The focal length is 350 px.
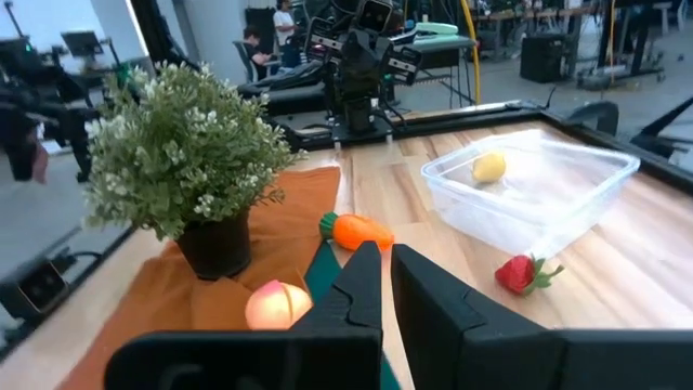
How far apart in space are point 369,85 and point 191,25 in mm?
4351

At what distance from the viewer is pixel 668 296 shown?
0.929ft

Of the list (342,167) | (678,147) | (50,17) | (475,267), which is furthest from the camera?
(50,17)

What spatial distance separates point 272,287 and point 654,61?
5207 millimetres

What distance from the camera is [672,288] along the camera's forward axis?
28.9 cm

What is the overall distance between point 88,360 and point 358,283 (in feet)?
1.13

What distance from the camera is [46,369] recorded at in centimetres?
30.7

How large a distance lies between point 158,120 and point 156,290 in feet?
0.62

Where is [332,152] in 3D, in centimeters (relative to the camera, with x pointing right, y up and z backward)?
(-2.3, 9.5, -72.1)

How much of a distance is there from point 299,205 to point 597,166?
373 mm

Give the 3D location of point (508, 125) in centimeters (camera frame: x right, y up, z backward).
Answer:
(33.9, 15.1, -72.1)

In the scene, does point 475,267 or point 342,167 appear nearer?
point 475,267

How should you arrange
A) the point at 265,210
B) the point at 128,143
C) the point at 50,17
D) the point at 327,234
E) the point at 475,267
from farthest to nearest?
the point at 50,17, the point at 265,210, the point at 327,234, the point at 475,267, the point at 128,143

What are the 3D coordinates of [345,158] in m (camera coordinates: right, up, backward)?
(0.004, 0.076, -0.677)

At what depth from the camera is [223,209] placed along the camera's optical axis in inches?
11.54

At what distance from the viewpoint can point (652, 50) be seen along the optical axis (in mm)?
3888

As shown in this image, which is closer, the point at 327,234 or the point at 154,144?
the point at 154,144

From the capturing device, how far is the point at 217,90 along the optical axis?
0.31m

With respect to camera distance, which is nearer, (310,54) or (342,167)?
(310,54)

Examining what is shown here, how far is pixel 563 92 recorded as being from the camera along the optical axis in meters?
3.65

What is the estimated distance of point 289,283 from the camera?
1.133ft

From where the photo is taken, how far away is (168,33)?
25.59 inches

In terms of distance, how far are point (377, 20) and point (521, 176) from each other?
1.051 feet
